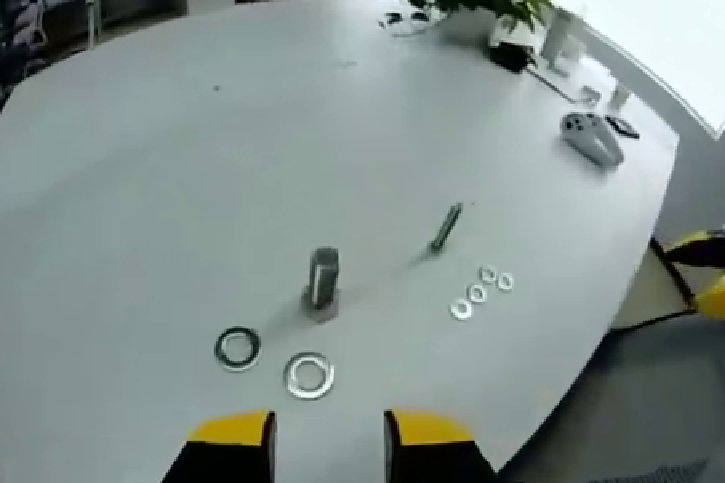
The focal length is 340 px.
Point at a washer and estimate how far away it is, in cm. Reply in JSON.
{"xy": [311, 376], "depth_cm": 24.0}
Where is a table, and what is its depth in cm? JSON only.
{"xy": [144, 160], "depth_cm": 36.3}
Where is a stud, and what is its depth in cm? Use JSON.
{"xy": [322, 282], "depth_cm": 22.8}
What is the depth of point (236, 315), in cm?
26.3
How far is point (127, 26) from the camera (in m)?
2.860
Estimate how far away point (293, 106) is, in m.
0.441
